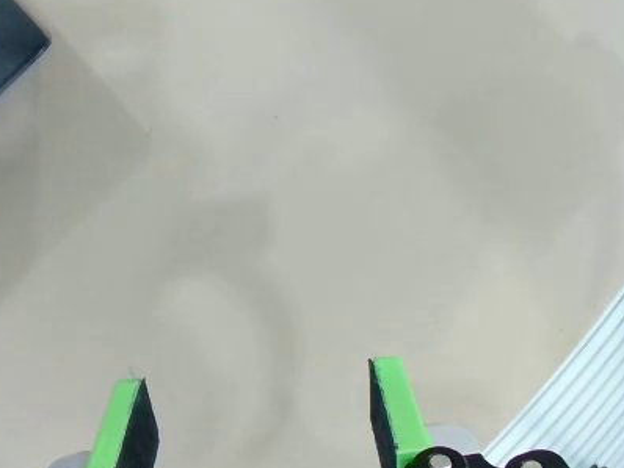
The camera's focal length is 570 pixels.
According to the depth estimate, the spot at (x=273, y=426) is 0.326 m from the camera.
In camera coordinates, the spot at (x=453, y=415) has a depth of 0.378 m.
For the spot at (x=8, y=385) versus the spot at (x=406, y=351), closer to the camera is the spot at (x=8, y=385).
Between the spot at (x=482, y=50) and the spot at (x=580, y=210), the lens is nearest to the spot at (x=482, y=50).
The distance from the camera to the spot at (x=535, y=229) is 0.364 m.
